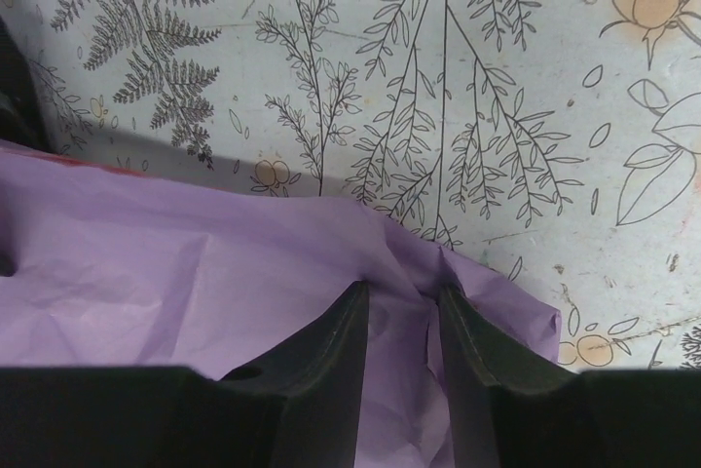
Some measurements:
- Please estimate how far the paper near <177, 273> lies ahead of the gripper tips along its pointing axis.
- 2 centimeters.
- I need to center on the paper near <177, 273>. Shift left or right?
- Left.
